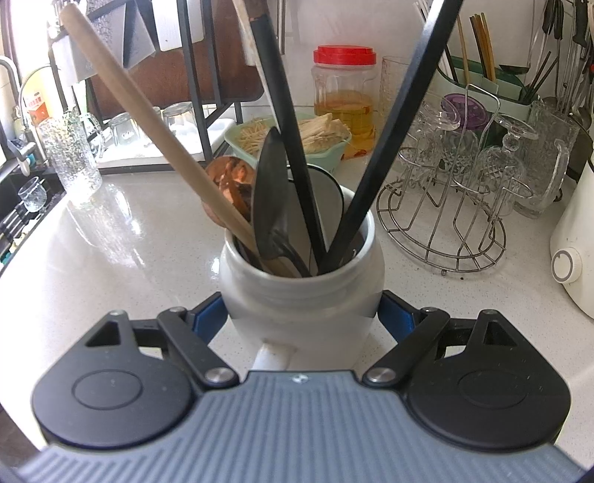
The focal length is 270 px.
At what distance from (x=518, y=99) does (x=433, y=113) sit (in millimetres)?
245

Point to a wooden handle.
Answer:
(149, 112)

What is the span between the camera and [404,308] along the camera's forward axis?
100 mm

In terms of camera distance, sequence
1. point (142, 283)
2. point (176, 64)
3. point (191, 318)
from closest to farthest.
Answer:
point (191, 318)
point (142, 283)
point (176, 64)

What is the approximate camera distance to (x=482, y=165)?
0.255m

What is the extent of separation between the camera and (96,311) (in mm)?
216

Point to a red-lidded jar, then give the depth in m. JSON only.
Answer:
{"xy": [343, 97], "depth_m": 0.355}

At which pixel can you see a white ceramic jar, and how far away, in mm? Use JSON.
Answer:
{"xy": [301, 297], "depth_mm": 91}

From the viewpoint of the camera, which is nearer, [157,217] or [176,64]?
[157,217]

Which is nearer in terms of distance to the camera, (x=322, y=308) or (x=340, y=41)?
(x=322, y=308)

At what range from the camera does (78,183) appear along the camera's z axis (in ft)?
1.141

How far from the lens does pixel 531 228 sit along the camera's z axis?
0.928 feet

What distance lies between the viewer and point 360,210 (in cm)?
8.1

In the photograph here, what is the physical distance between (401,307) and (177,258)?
0.788 ft

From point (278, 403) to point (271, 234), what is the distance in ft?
0.179

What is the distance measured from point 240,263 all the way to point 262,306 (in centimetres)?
1.8

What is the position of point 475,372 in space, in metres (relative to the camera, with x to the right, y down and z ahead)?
(0.040, 0.033, 0.048)

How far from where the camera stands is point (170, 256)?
0.271 m

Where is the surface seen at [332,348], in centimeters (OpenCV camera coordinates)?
(1.3, 5.0, 10.6)

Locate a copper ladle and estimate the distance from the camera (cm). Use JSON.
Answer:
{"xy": [230, 178], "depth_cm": 9.8}

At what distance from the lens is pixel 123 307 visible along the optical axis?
0.223 meters

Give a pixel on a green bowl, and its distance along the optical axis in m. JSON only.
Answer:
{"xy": [334, 152], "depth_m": 0.316}

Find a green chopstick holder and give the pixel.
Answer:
(483, 86)
